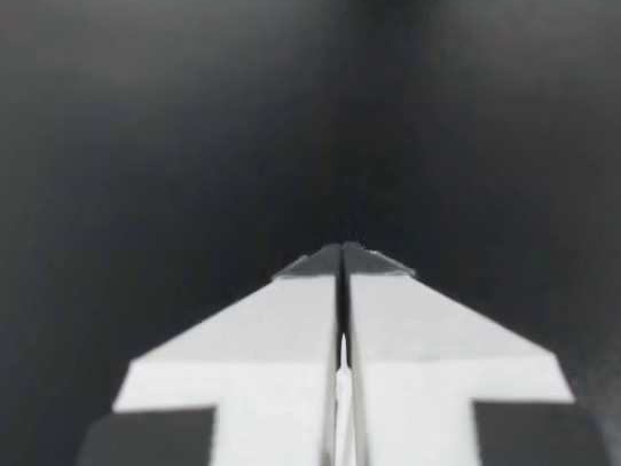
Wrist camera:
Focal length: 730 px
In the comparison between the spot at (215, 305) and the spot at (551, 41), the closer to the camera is the spot at (215, 305).
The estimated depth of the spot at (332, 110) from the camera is 0.387m.
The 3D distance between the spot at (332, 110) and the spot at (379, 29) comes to 0.062m.
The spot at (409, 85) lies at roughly 0.395m from the camera.
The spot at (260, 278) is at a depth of 0.345m.
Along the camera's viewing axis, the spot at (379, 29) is 0.411m out.
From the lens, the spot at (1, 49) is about 0.398m away.
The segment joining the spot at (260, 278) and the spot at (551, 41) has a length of 0.217m.
